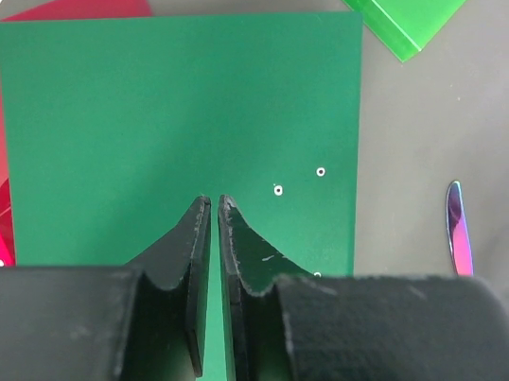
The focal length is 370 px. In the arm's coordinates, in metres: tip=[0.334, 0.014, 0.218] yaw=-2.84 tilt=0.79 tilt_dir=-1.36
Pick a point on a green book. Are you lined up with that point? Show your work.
Green book: at (156, 112)
Where the gripper would land if lowered vertically: (200, 166)
Offset right in the image: about -0.034 m
Offset up in the image: about 0.042 m
Image right, in the arm's axes = (cos(yaw), sin(yaw)) = (cos(-2.84), sin(-2.84)) = (-0.955, -0.297)
Image up, in the arm's axes = (-sin(yaw), cos(yaw)) = (0.297, -0.955)
Move = offset right * image right + offset up * image up = -0.034 * (-0.955, -0.297) + 0.042 * (0.297, -0.955) = (0.045, -0.030) m
Goal = tip + move = (0.334, 0.014) + (0.045, -0.030) = (0.379, -0.016) m
Distance to move = sqrt(0.045^2 + (-0.030)^2) = 0.054 m
Lined up (within 0.02 m)? 0.054 >= 0.02, so no
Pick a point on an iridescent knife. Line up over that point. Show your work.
Iridescent knife: at (455, 212)
Where the gripper would land if lowered vertically: (200, 166)
Offset right in the image: about 0.257 m
Offset up in the image: about -0.057 m
Image right, in the arm's axes = (cos(yaw), sin(yaw)) = (cos(-2.84), sin(-2.84)) = (-0.955, -0.297)
Image up, in the arm's axes = (-sin(yaw), cos(yaw)) = (0.297, -0.955)
Move = offset right * image right + offset up * image up = 0.257 * (-0.955, -0.297) + (-0.057) * (0.297, -0.955) = (-0.262, -0.022) m
Goal = tip + move = (0.334, 0.014) + (-0.262, -0.022) = (0.072, -0.008) m
Distance to move = sqrt((-0.262)^2 + (-0.022)^2) = 0.263 m
Lined up before the move (within 0.02 m)? 0.263 >= 0.02, so no
